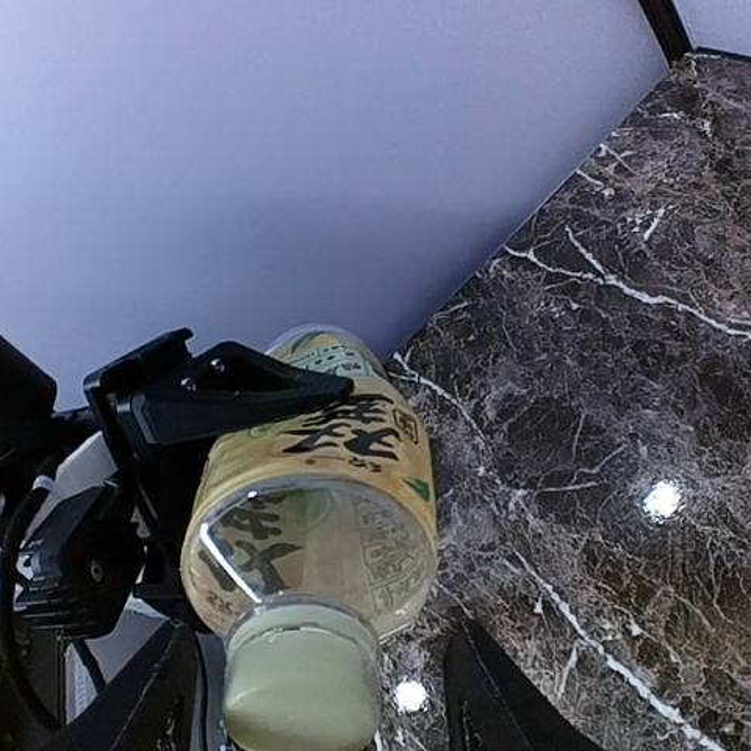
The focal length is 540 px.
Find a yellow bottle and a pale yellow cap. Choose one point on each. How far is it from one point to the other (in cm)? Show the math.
Yellow bottle: at (309, 551), depth ≈ 11.7 cm
Pale yellow cap: at (301, 692), depth ≈ 8.0 cm
Gap in the image plane ≈ 1.4 cm
Depth gap = 11.7 − 8.0 = 3.7 cm
Straight-line distance = √(gap in the image plane² + depth gap²) = √(1.4² + 3.7²) = 4.0 cm
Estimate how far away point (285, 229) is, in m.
0.50
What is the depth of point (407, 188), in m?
0.51
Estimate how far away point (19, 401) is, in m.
0.23
